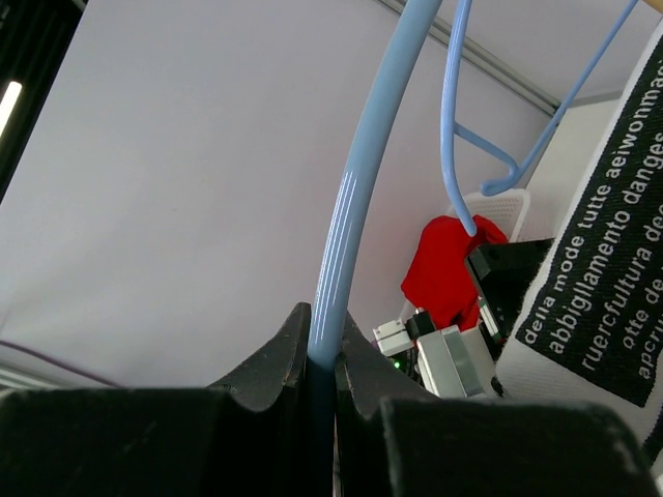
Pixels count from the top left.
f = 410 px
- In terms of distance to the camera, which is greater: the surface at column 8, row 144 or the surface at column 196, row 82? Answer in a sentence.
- As for the surface at column 8, row 144 and the surface at column 196, row 82, the farther away is the surface at column 8, row 144.
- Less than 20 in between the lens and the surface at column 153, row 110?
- no
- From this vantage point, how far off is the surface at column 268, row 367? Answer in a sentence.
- The distance between the lens and the surface at column 268, row 367 is 3.4 in.
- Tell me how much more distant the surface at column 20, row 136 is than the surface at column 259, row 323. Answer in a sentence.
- The camera's distance to the surface at column 20, row 136 is greater than its distance to the surface at column 259, row 323 by 68.5 in.
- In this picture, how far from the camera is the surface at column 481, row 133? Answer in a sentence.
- The surface at column 481, row 133 is at a depth of 36.0 in.
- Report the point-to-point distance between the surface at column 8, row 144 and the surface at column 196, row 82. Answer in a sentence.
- The Euclidean distance from the surface at column 8, row 144 to the surface at column 196, row 82 measures 100.9 in.
